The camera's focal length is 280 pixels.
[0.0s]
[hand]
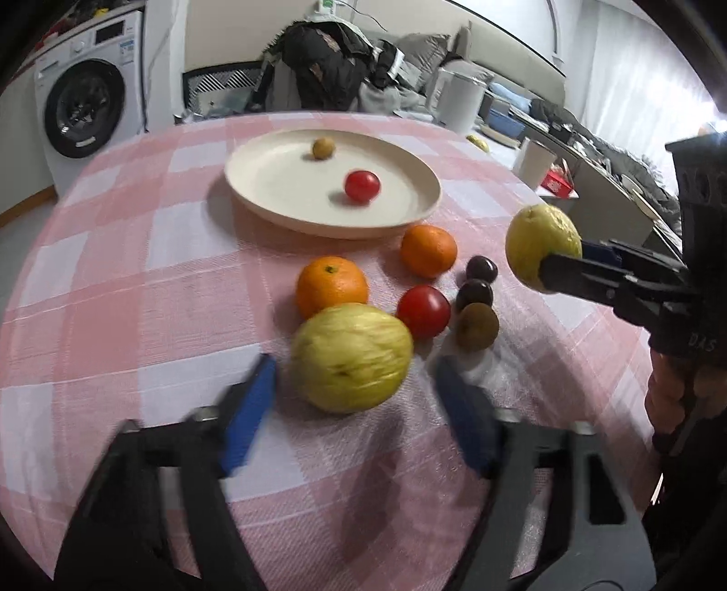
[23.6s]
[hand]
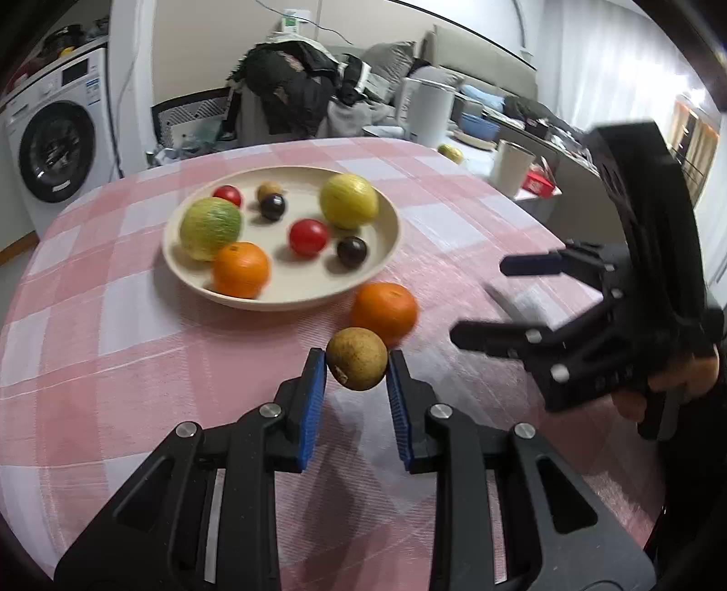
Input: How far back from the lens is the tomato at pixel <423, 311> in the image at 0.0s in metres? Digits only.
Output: 0.146
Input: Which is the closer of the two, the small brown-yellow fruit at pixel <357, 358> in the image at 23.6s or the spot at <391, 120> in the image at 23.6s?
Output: small brown-yellow fruit at pixel <357, 358> in the image at 23.6s
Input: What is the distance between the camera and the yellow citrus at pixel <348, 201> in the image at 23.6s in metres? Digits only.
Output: 0.213
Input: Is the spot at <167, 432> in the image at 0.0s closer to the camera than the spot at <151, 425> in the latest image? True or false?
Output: true
